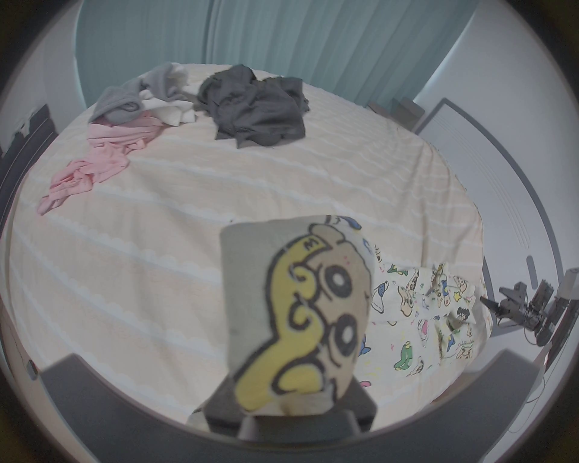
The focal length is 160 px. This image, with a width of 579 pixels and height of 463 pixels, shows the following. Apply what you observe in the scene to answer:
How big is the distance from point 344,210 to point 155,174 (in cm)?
32.8

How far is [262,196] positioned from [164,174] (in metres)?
0.168

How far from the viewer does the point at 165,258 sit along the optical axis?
0.153 meters

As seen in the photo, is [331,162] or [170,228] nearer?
[170,228]

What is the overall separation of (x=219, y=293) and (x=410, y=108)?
1.700 m

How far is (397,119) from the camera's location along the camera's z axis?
40.91 inches

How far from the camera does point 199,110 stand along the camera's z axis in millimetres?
304

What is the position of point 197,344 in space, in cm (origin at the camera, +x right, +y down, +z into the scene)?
(-9.5, 11.7, 12.5)

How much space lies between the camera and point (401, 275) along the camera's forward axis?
0.738 feet

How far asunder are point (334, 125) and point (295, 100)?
185 mm

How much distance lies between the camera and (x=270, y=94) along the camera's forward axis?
28.2cm

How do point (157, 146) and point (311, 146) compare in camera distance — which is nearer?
point (157, 146)

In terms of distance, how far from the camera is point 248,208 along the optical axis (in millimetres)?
217

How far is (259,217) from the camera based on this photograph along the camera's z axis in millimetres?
216

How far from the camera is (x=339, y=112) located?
581mm

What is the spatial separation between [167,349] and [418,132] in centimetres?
168.9

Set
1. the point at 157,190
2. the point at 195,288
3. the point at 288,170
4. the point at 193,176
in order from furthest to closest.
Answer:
1. the point at 288,170
2. the point at 193,176
3. the point at 157,190
4. the point at 195,288

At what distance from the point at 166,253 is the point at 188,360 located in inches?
4.80

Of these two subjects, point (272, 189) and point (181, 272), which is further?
point (272, 189)

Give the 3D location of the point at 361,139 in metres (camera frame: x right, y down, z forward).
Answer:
(0.260, -0.331, 0.479)

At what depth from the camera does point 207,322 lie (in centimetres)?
13.9

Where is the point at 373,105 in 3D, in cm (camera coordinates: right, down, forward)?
(75.0, -112.0, 104.6)

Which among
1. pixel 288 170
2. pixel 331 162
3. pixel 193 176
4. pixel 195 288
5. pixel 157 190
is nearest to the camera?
pixel 195 288
